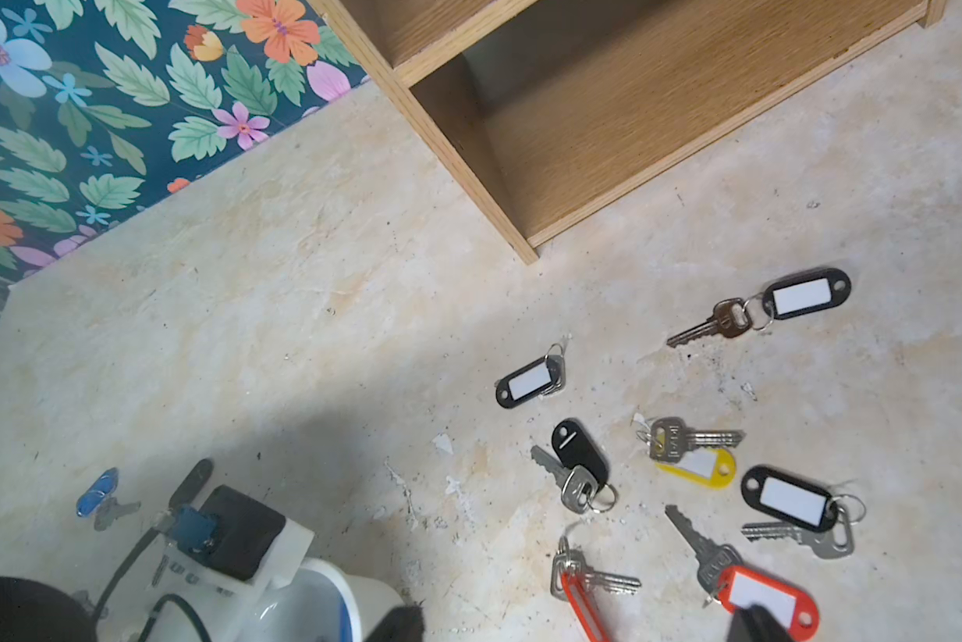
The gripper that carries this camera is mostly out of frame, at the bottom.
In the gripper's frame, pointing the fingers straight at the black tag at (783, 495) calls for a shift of 11.6 centimeters right and 10.5 centimeters down.
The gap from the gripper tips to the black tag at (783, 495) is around 21.8 centimeters.
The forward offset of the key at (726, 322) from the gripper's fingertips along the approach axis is 23.2 centimeters.
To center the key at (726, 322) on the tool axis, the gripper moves 10.1 centimeters right and 5.0 centimeters down.
